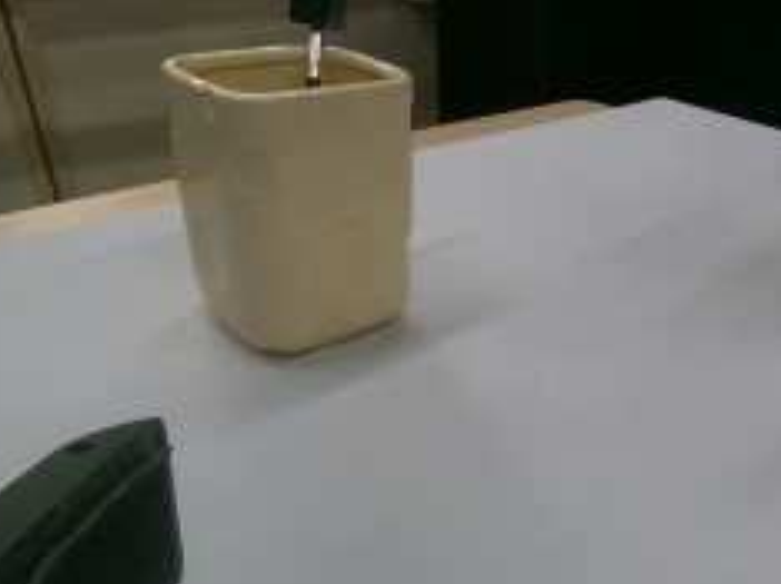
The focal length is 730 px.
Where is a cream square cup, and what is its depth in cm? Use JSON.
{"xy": [292, 151], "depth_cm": 25.9}
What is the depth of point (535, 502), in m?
0.246
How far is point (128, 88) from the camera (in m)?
1.407
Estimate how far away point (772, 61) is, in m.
1.041
